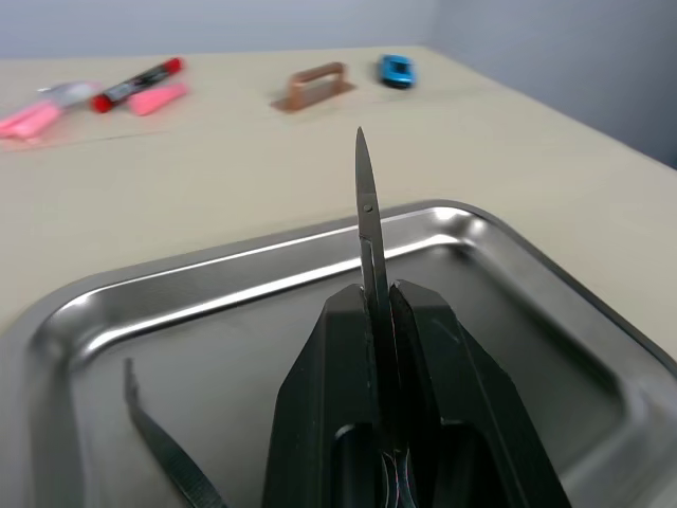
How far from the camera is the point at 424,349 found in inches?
2.63

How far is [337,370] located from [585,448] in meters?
0.203

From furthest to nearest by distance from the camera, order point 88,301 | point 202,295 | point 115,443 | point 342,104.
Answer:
1. point 342,104
2. point 202,295
3. point 88,301
4. point 115,443

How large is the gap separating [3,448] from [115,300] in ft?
0.228

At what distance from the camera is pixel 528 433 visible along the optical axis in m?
0.058

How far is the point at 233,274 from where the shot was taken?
0.737ft

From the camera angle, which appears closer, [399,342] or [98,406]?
[399,342]

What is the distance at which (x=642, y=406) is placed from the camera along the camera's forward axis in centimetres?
22.2

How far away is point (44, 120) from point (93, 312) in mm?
231

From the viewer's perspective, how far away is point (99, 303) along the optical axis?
193 millimetres

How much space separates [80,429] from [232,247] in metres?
0.105

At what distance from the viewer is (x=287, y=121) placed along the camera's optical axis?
0.428 meters

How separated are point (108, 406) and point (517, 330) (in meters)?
0.230

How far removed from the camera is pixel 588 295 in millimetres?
263

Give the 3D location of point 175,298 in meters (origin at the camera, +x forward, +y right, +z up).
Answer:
(0.210, -0.083, -0.024)

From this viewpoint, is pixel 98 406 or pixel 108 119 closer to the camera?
pixel 98 406

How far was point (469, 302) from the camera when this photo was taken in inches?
10.83

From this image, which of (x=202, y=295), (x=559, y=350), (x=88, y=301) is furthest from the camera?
(x=559, y=350)

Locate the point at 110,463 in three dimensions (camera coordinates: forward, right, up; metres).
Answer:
(0.158, -0.088, -0.081)

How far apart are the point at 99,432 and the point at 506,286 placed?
252 mm

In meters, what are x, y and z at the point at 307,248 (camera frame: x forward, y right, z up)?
(0.244, -0.019, 0.002)

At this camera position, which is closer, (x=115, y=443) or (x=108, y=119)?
(x=115, y=443)

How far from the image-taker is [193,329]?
8.45 inches
